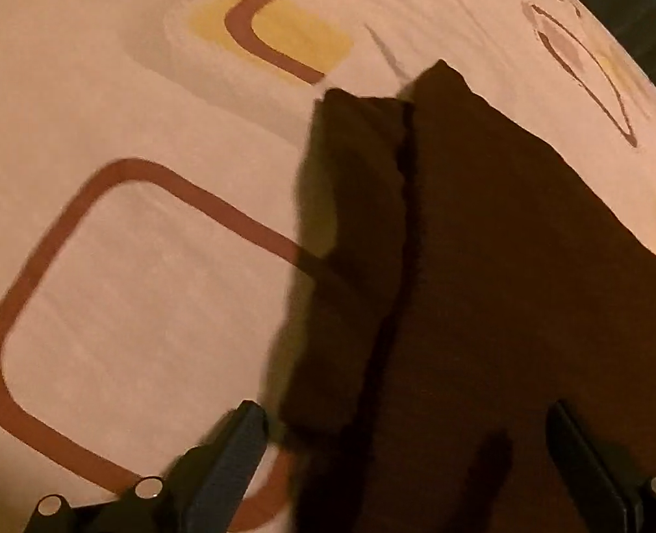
Looking through the camera, the dark brown folded garment at (493, 318) is about 0.149 metres away.
Measured from the camera, the point at (645, 424) is 0.170 metres away.
The camera sees the point at (180, 43) at a depth of 0.156 metres.
Seen from the camera, of the point at (355, 134) and the point at (500, 469) the further one is the point at (355, 134).
When the point at (467, 10) and the patterned bedsheet at (110, 285) are compared by distance to the camera, the closer is the patterned bedsheet at (110, 285).
The front-to-back separation from the point at (444, 529) back to the point at (299, 124) is 0.055 metres.
Between the patterned bedsheet at (110, 285) and the dark brown folded garment at (493, 318), the distance is 0.139 metres.
distance from the point at (467, 10) to the point at (299, 124) is roughly 0.285 metres
